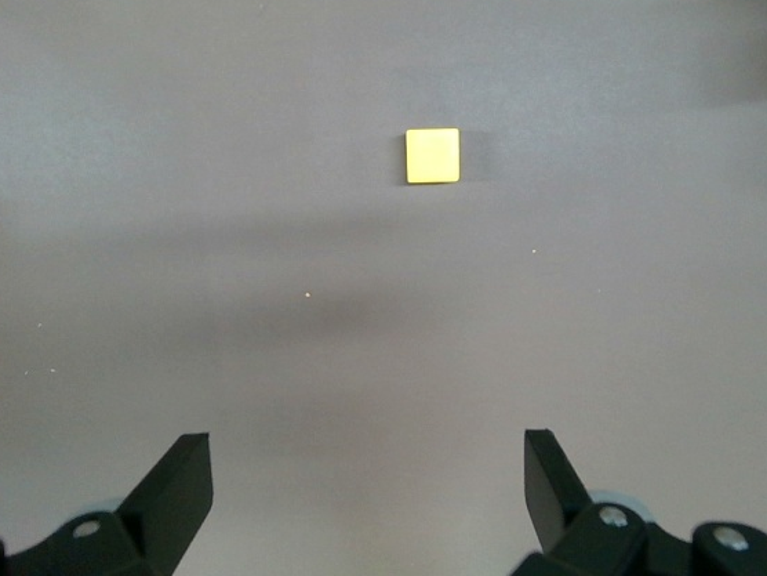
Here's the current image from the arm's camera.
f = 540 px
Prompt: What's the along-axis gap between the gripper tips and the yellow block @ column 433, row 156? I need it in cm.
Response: About 35.5cm

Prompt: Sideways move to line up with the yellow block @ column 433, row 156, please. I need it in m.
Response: Right by 0.043m

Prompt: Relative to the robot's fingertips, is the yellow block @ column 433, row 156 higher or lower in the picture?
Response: Higher

